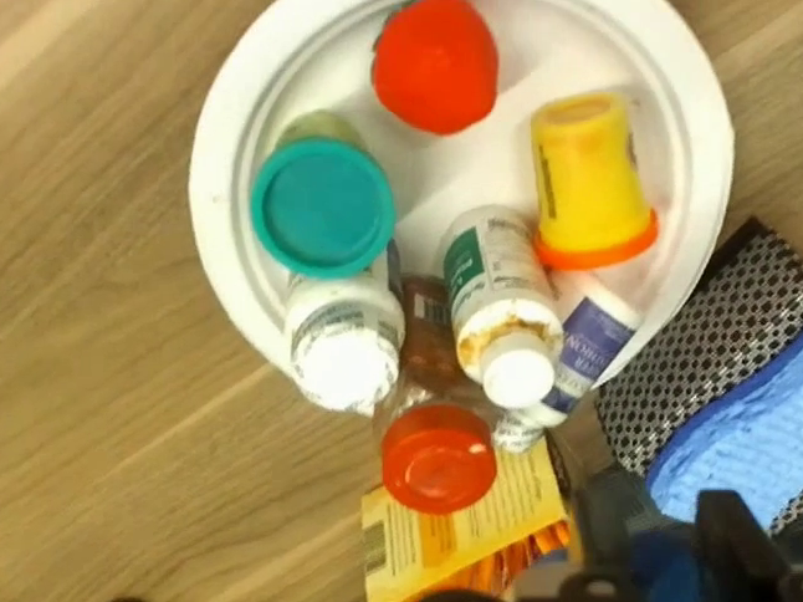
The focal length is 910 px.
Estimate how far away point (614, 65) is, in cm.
35.3
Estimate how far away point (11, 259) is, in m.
0.381
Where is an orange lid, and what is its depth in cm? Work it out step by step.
Pixel: (438, 455)
Edges: (381, 462), (495, 457)
Size in pixels = sqrt((495 - 381)^2 + (462 - 457)^2) = 114 px
True size ≈ 4.3 cm
Distance = focal length * true size / size in pixels = 910 * 4.3 / 114 = 34.3 cm
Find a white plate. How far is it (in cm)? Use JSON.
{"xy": [593, 36], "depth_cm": 34.3}
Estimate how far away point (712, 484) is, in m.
0.401
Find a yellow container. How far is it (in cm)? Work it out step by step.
Pixel: (598, 219)
Edges: (569, 98), (603, 265)
Size in pixels = sqrt((603 - 569)^2 + (265 - 98)^2) = 170 px
True size ≈ 6.5 cm
Distance = focal length * true size / size in pixels = 910 * 6.5 / 170 = 34.8 cm
